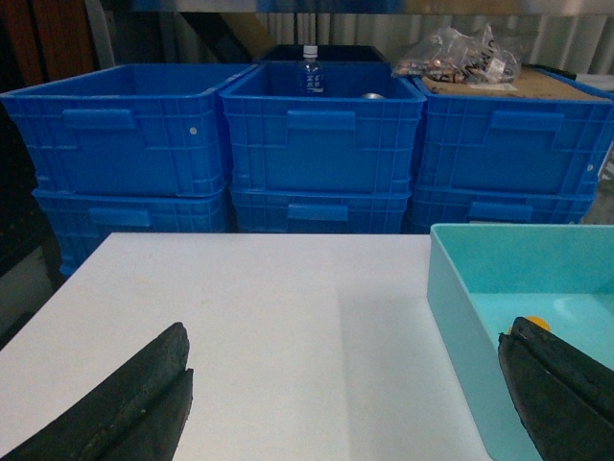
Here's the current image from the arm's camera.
Compared with the jaws, the blue box at 460,317 is off to the right.
In the pointing direction, the distance still to close between the jaws and the blue box at 460,317 is 7.8 inches.
